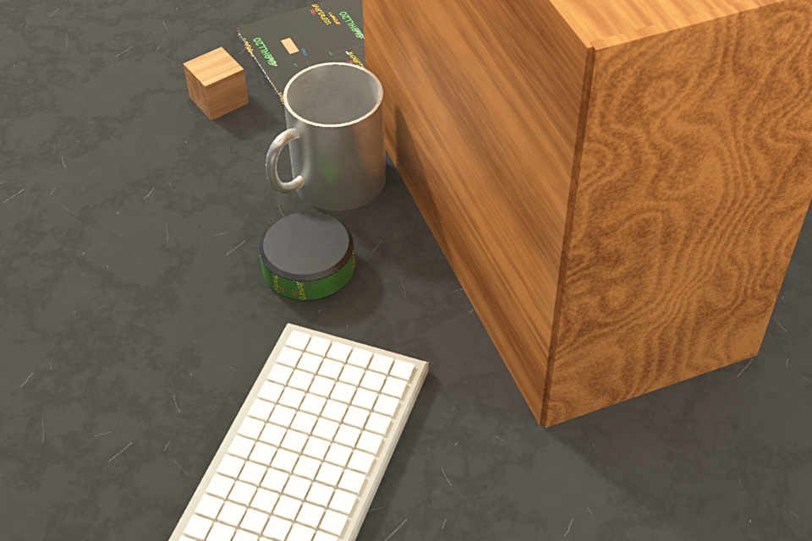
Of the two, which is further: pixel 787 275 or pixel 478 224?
pixel 787 275

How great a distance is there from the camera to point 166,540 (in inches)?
35.41

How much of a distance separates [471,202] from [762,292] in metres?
0.243

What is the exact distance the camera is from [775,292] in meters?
0.945

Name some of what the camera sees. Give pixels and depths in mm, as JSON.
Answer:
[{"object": "can", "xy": [307, 255], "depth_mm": 1045}]

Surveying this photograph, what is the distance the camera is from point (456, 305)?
3.446 feet

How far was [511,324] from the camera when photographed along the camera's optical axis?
37.77 inches

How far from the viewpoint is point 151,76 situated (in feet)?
4.163

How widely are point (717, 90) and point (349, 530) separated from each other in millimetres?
418

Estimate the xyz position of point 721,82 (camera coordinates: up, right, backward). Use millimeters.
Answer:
(118, 197, -735)

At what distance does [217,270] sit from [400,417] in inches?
9.53

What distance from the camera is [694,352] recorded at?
0.966 m

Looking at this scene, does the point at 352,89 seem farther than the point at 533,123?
Yes

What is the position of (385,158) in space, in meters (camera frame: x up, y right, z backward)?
(0.109, -0.020, -1.141)

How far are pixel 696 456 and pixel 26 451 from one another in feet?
1.774

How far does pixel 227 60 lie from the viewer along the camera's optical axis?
1213mm

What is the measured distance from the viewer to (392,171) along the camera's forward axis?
1166 millimetres

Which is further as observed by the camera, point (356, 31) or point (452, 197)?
point (356, 31)
